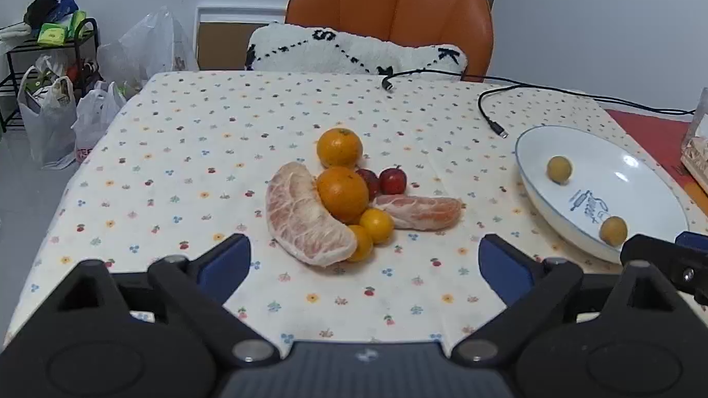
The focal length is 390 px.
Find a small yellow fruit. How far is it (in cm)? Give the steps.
Location: (377, 226)
Endpoints: (367, 210), (388, 239)
Size in pixels = sqrt((388 - 367)^2 + (239 - 210)^2) = 36 px
Actual size ≈ 2.5 cm
Depth = focal length * actual size / size in pixels = 390 * 2.5 / 36 = 27.1 cm
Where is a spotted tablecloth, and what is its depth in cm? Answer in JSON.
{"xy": [205, 164], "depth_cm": 31.3}
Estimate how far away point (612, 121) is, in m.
0.543
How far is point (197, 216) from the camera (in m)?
0.261
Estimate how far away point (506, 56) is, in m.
1.633
